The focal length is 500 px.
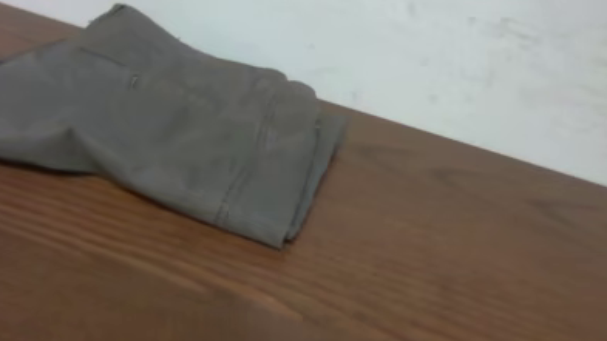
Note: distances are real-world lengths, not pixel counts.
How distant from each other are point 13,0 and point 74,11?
3.03 inches

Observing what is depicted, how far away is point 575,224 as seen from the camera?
483mm

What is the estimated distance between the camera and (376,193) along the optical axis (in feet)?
1.51

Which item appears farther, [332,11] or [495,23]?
[332,11]

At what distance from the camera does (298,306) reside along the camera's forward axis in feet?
1.07

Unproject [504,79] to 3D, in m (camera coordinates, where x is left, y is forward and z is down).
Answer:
(-0.228, 0.549, -0.104)

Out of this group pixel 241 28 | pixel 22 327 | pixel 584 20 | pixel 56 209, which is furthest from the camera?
pixel 241 28

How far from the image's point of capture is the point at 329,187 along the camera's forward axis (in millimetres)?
455

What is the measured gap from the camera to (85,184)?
398mm

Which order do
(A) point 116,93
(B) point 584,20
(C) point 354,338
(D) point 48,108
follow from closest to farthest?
1. (C) point 354,338
2. (D) point 48,108
3. (A) point 116,93
4. (B) point 584,20

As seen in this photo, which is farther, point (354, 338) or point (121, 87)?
point (121, 87)

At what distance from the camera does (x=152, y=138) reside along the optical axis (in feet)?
1.37

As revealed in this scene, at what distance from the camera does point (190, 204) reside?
37.4 cm

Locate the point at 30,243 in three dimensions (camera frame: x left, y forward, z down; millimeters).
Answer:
(167, 337, 46)

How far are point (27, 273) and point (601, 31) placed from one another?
55.2cm

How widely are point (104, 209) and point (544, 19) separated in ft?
1.50

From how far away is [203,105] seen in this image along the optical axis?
47.6cm

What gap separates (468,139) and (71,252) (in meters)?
0.44

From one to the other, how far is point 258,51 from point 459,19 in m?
0.23

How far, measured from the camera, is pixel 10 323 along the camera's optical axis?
0.936 feet

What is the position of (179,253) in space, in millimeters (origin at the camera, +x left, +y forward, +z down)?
(82, 352, 57)

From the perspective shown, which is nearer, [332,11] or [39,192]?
[39,192]

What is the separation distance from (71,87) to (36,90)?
0.082 ft
